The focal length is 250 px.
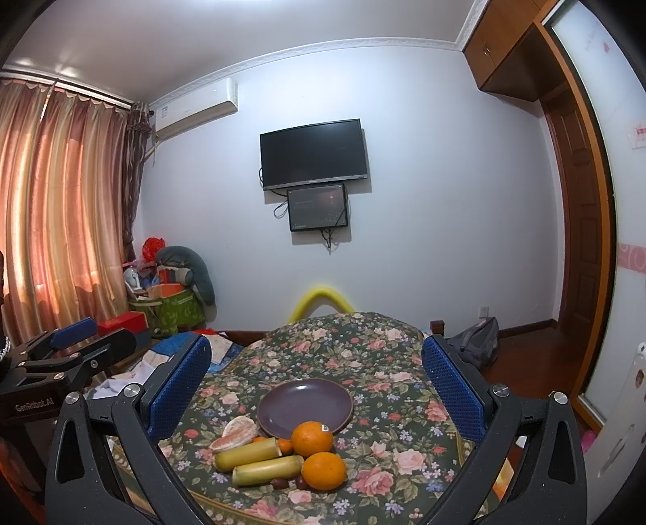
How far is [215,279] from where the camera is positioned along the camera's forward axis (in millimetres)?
1892

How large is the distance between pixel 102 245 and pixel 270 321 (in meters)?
1.511

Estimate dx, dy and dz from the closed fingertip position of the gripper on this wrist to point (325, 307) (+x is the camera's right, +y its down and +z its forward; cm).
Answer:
(6.7, 24.3, 162.6)

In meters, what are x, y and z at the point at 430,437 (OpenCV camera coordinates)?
(0.205, 0.302, 0.334)

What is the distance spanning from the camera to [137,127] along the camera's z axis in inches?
63.72

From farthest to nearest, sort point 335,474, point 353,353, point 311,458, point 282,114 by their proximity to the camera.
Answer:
1. point 282,114
2. point 353,353
3. point 311,458
4. point 335,474

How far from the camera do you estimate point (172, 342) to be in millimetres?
1083

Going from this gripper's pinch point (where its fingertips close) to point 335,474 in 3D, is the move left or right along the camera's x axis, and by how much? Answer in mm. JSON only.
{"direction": "right", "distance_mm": 26}

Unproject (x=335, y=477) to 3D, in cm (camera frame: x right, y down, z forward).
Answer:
(2.7, 28.6, 25.0)

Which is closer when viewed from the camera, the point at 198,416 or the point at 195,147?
the point at 198,416

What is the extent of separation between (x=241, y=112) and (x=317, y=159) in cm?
80.8

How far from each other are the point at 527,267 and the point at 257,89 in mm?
2605

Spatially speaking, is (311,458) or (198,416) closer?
(311,458)

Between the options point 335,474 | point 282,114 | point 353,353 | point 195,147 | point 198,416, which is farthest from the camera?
point 195,147

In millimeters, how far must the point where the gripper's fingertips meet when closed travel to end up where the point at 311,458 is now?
280

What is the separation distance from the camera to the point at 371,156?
156.4 cm

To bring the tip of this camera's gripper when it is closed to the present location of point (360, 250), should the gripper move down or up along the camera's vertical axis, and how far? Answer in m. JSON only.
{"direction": "up", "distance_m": 0.157}

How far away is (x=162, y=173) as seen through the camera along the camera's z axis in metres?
1.863

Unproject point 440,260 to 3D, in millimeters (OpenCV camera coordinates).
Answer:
(872, -51, 1591)

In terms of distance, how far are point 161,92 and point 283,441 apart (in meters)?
2.753

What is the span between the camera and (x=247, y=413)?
17.61 inches

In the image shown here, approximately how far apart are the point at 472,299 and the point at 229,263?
1870mm

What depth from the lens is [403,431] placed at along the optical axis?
0.362 meters

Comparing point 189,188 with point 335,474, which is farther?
point 189,188

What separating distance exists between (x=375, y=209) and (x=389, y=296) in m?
0.606

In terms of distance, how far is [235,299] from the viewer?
1.888m

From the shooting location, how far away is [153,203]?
1915 millimetres
